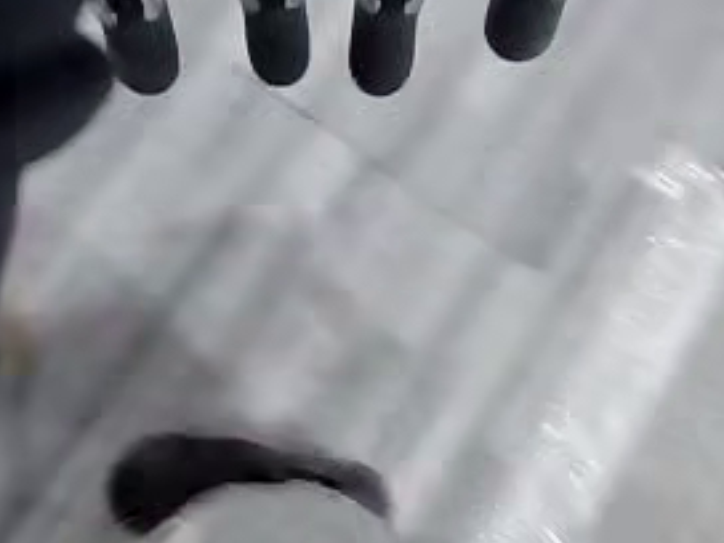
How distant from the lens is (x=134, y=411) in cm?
56.3

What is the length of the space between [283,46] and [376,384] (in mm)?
434

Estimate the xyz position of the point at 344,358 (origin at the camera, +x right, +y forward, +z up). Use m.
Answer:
(-0.014, 0.599, -0.061)

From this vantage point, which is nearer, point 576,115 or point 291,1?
point 291,1

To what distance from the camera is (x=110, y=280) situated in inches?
22.64

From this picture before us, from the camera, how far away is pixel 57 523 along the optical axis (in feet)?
1.773

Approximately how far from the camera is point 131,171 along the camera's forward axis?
591 millimetres

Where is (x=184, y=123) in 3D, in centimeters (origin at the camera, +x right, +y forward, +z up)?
(-13.1, 60.3, 10.9)

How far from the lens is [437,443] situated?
1.970 ft

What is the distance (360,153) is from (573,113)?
0.560 ft

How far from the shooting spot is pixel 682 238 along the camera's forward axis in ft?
2.136

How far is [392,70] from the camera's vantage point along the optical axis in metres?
0.200

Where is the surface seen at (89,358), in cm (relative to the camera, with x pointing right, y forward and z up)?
(-18.7, 56.5, -6.0)

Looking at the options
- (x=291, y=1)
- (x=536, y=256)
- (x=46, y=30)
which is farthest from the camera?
(x=536, y=256)

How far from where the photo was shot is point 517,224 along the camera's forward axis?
63.7 centimetres

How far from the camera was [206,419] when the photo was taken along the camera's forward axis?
57.0 cm

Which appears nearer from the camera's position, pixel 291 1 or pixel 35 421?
pixel 291 1

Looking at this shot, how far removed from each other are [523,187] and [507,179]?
13 millimetres

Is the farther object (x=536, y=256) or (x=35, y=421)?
(x=536, y=256)

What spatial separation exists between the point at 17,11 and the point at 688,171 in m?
0.663

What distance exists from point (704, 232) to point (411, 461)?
277 millimetres

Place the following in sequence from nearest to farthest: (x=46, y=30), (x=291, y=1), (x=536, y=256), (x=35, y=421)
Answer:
(x=46, y=30) → (x=291, y=1) → (x=35, y=421) → (x=536, y=256)

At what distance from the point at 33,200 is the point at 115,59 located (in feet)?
1.518
